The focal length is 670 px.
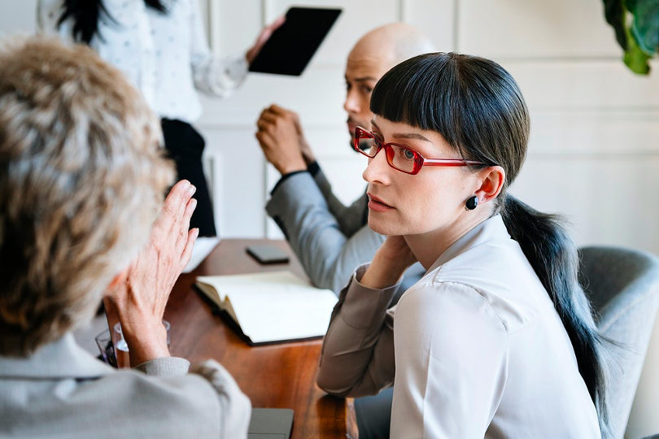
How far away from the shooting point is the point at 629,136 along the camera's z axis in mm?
3447

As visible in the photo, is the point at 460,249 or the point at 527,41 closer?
the point at 460,249

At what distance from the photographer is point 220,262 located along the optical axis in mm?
1866

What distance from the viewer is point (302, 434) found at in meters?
0.95

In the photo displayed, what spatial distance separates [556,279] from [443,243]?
186mm

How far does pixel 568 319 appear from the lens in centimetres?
105

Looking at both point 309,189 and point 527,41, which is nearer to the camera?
point 309,189

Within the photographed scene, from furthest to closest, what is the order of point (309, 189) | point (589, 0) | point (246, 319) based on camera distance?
1. point (589, 0)
2. point (309, 189)
3. point (246, 319)

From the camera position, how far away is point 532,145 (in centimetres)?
337

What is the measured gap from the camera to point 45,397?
1.94ft

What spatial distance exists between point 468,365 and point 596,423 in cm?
29

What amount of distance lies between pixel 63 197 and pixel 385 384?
0.81m

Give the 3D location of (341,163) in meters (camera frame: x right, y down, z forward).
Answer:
(0.06, -0.29, 3.53)

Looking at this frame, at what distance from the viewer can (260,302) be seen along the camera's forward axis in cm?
144

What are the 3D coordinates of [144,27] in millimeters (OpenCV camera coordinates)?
(-621, -646, 2254)

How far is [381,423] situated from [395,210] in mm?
519

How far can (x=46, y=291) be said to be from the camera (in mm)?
583

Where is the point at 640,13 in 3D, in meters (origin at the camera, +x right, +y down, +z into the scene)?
(1.24, -0.82, 2.67)

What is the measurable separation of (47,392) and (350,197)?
3014mm

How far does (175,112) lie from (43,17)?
52 cm

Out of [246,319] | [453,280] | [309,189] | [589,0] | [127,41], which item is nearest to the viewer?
[453,280]

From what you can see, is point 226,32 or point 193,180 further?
point 226,32

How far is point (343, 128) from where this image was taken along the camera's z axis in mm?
3471
